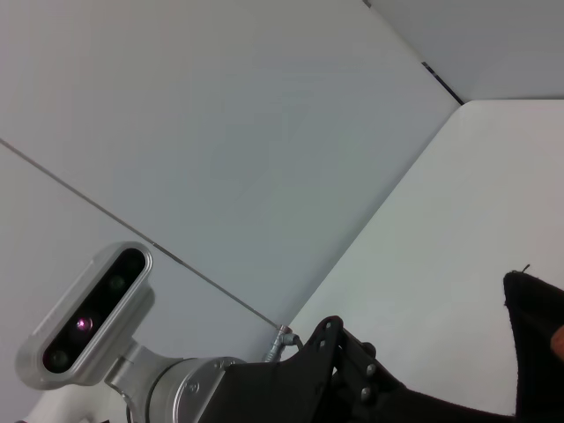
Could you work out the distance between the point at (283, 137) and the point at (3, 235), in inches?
Around 13.6 in.

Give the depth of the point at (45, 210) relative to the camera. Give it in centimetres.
Around 60.6 cm.

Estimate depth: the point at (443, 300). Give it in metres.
Around 0.521 m.

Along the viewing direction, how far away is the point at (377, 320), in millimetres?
Around 585 mm.

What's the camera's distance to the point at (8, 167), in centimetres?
Around 58.5 cm.

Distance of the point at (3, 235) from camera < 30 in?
Yes.

